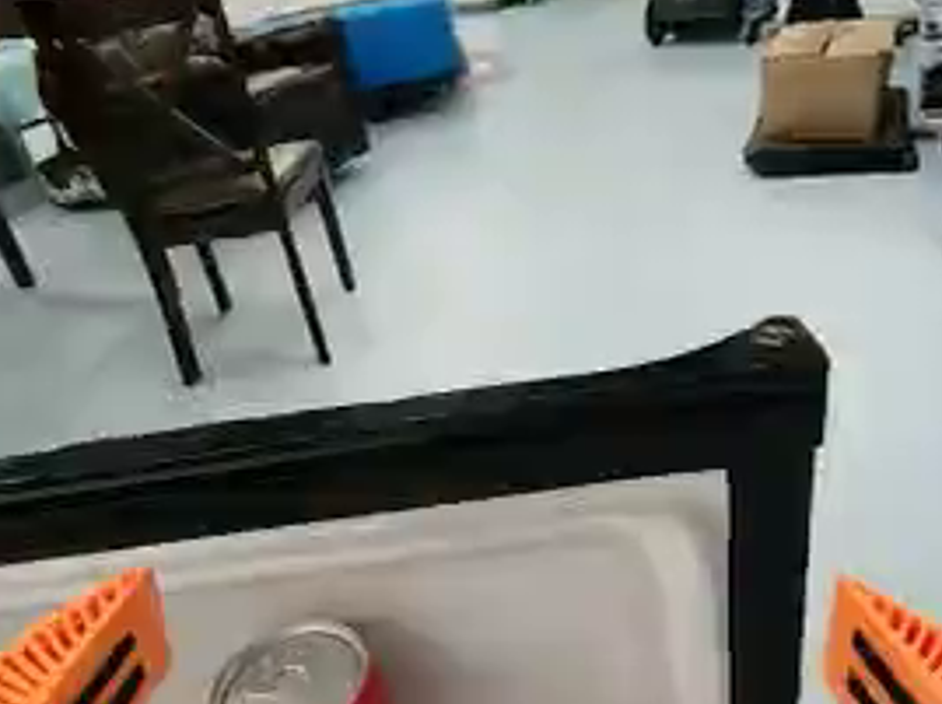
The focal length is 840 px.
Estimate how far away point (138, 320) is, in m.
2.50
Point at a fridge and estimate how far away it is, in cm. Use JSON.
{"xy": [562, 562], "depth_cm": 28.7}
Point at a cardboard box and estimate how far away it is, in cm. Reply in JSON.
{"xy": [817, 64], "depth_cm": 276.2}
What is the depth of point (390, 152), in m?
3.75
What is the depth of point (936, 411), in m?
1.58
